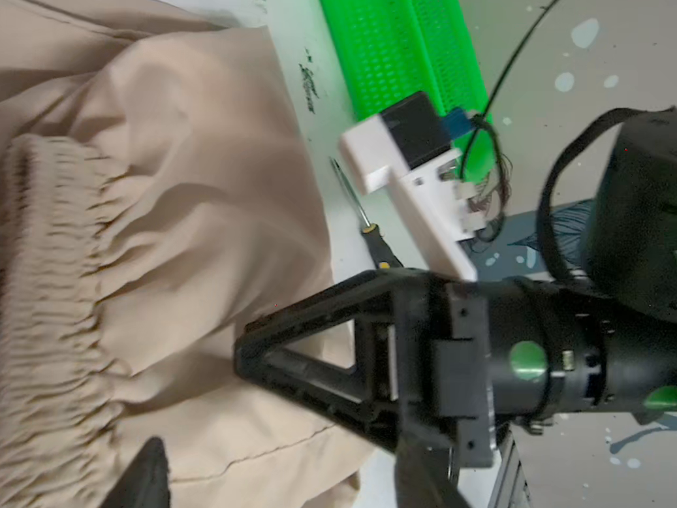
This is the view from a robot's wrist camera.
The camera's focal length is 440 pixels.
With the gripper as reference, the waistband at 54,252 sits to the left.
Only counting the approach direction, the waistband at 54,252 is forward of the fingertip plane by 6.7cm.
